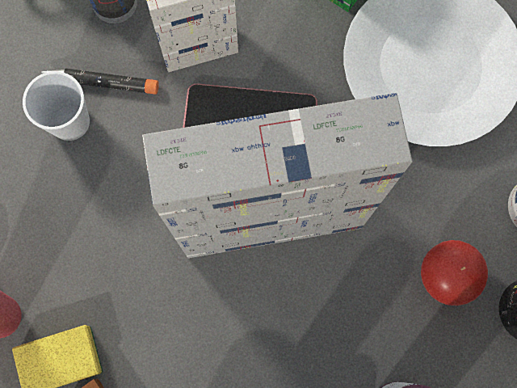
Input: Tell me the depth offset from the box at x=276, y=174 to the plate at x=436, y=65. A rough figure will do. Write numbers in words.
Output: Fourteen inches
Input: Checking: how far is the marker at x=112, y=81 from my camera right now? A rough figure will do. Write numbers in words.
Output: Thirty-six inches
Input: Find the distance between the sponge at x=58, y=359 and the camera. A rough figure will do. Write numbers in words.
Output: Thirty-three inches
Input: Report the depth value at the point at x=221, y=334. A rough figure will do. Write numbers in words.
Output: Thirty-five inches
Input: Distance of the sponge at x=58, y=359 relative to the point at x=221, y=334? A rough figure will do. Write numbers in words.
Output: Seven inches
